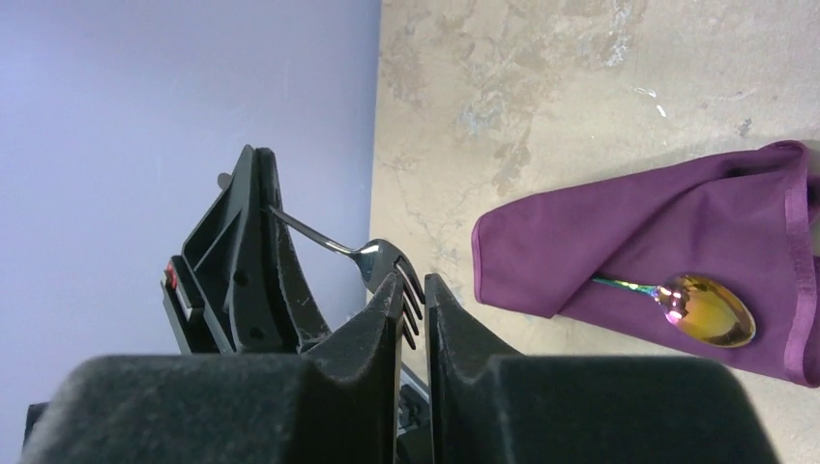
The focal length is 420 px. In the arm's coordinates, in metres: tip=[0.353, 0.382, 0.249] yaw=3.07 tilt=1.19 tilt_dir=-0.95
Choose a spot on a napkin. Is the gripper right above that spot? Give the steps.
Napkin: at (710, 217)
Going straight down, the gripper lands at: (700, 243)
Offset right in the image ≈ 0.009 m
Offset up in the image ≈ 0.018 m
Image right, in the arm's axes = (cos(yaw), sin(yaw)) = (cos(3.07), sin(3.07)) = (-0.997, 0.072)
Image up, in the arm's axes = (-sin(yaw), cos(yaw)) = (-0.072, -0.997)
Move = offset right · image right + offset up · image up = 0.009 · (-0.997, 0.072) + 0.018 · (-0.072, -0.997) = (-0.010, -0.017) m
Goal = tip + move = (0.353, 0.382) + (-0.010, -0.017) = (0.343, 0.365) m
Length of the move = √((-0.010)² + (-0.017)²) = 0.01972 m
Lined up (within 0.02 m)? 0.01972 < 0.02, so yes
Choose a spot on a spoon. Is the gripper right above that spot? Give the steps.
Spoon: at (704, 309)
Going straight down, the gripper lands at: (700, 243)
Offset right in the image ≈ 0.006 m
Offset up in the image ≈ -0.041 m
Image right, in the arm's axes = (cos(yaw), sin(yaw)) = (cos(3.07), sin(3.07)) = (-0.997, 0.072)
Image up, in the arm's axes = (-sin(yaw), cos(yaw)) = (-0.072, -0.997)
Move = offset right · image right + offset up · image up = 0.006 · (-0.997, 0.072) + (-0.041) · (-0.072, -0.997) = (-0.003, 0.041) m
Goal = tip + move = (0.353, 0.382) + (-0.003, 0.041) = (0.350, 0.423) m
Length of the move = √((-0.003)² + 0.041²) = 0.041 m
Lined up (within 0.02 m)? 0.041 ≥ 0.02, so no
